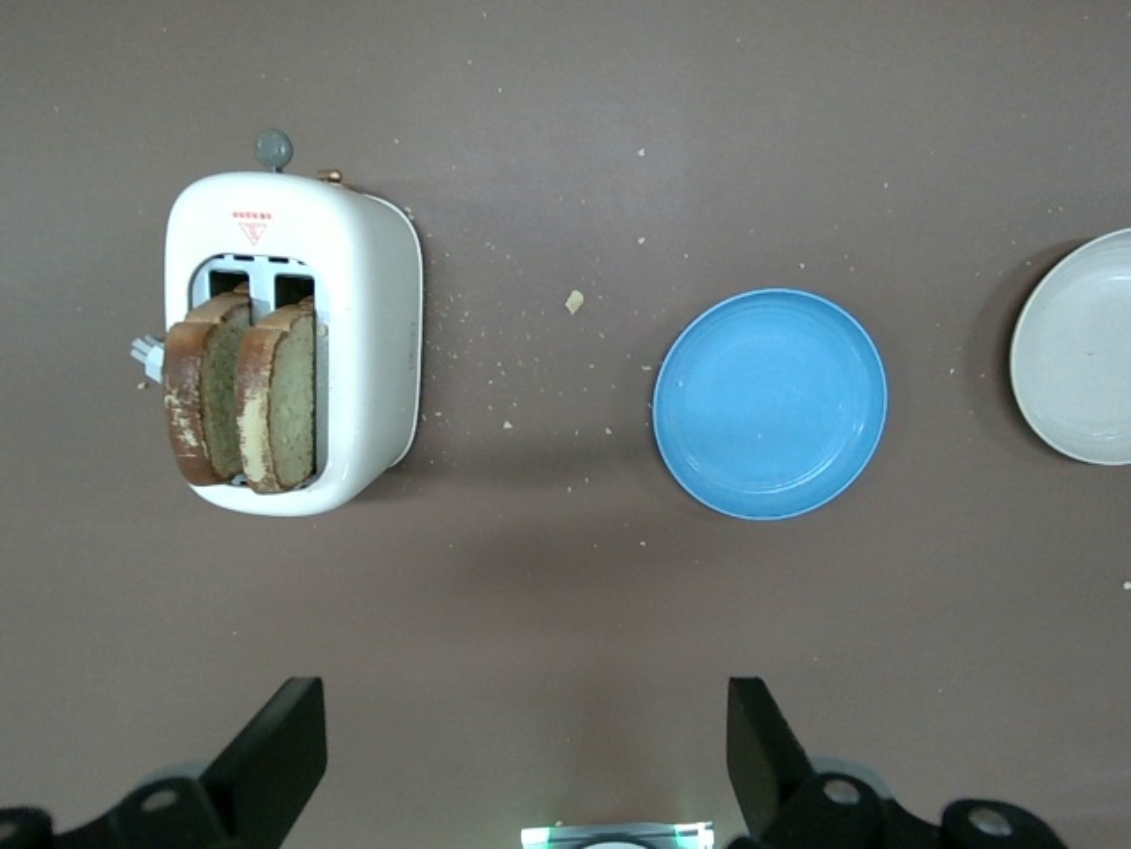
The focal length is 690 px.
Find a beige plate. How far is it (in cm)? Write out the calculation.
Pixel: (1082, 352)
Edge pixels: (1070, 253), (1070, 457)
Span in pixels = 457 - 253 = 204 px
Physical span: about 17.2 cm
Depth = focal length * physical span / span in pixels = 690 * 17.2 / 204 = 58.2 cm
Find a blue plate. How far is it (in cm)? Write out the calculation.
Pixel: (771, 402)
Edge pixels: (685, 489), (855, 319)
Span in pixels = sqrt((855 - 685)^2 + (489 - 319)^2) = 240 px
Physical span: about 20.0 cm
Depth = focal length * physical span / span in pixels = 690 * 20.0 / 240 = 57.5 cm
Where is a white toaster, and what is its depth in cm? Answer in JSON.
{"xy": [363, 336], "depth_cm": 43.0}
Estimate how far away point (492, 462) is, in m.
0.614
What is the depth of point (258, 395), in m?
0.367
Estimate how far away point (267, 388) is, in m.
0.369
